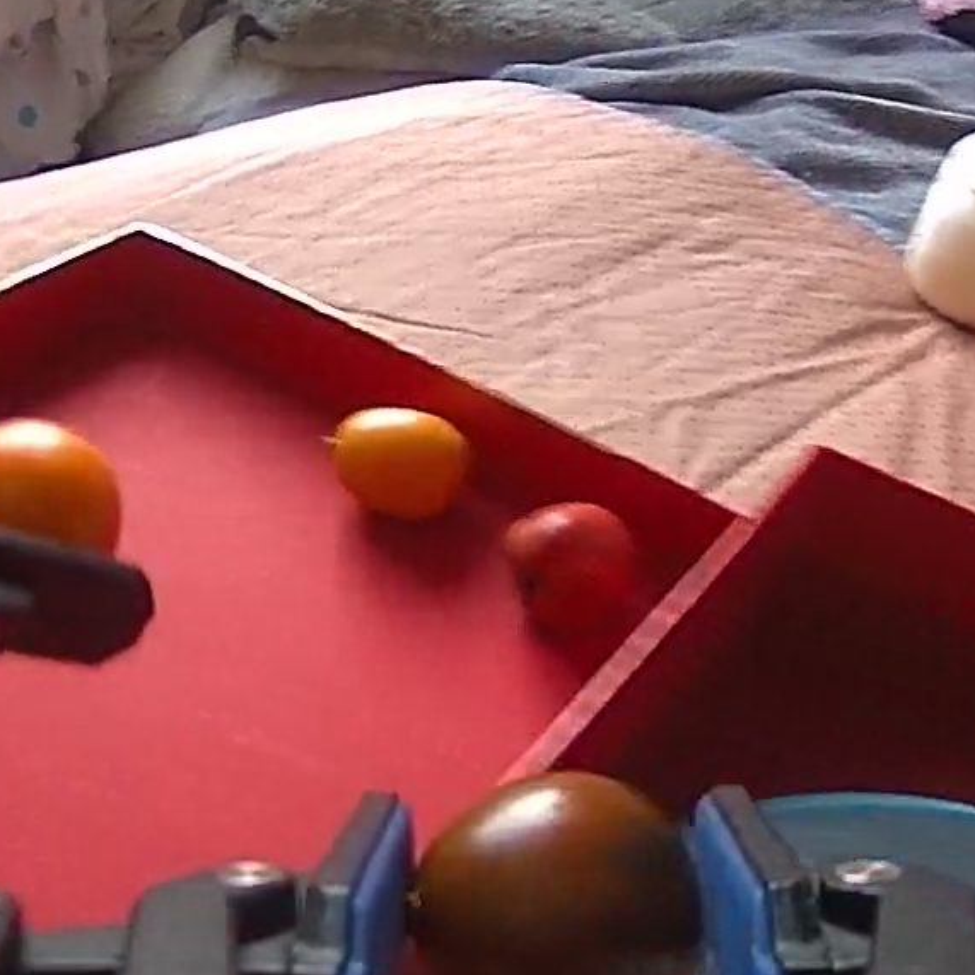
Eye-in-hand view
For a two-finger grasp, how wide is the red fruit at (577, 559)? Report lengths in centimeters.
3

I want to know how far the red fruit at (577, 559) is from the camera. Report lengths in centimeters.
33

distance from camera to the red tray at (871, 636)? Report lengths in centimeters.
32

